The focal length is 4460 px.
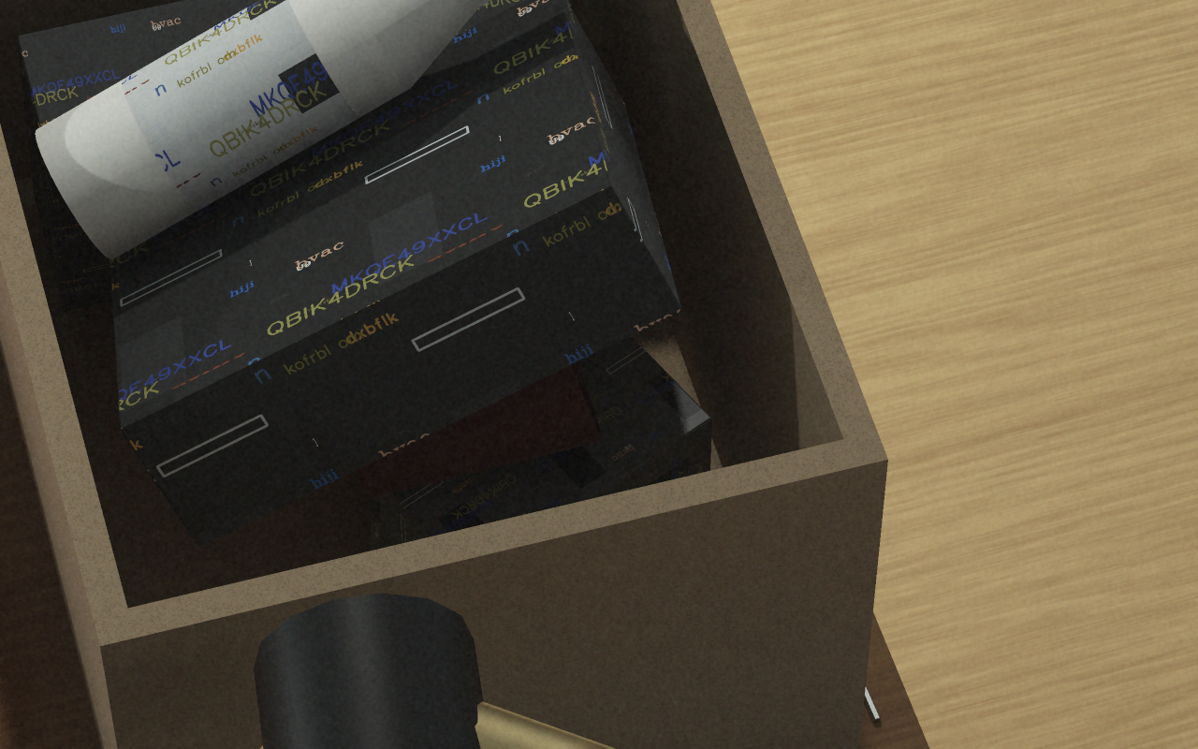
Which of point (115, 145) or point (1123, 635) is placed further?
point (1123, 635)

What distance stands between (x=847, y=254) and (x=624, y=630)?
4.312ft

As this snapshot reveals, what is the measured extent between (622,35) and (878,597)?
0.982 m

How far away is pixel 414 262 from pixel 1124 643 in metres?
1.225

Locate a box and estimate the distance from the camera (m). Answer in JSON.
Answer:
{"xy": [390, 276], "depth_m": 1.688}

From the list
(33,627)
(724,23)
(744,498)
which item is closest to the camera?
(744,498)

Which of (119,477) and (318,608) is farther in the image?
(119,477)

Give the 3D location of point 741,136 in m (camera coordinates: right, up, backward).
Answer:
(0.056, 0.094, -1.749)

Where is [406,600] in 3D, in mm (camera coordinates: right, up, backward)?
(-65, -77, -1515)

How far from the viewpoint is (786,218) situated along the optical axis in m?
1.726

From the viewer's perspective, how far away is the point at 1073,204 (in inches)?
119.09

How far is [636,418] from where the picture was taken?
1845 millimetres

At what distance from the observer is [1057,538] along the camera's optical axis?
9.415 ft

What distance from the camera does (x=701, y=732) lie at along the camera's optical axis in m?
1.788

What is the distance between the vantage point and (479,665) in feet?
5.572

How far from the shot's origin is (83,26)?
1.826 meters

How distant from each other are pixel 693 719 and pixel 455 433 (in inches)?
5.85

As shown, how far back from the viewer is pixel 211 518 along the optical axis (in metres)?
1.718
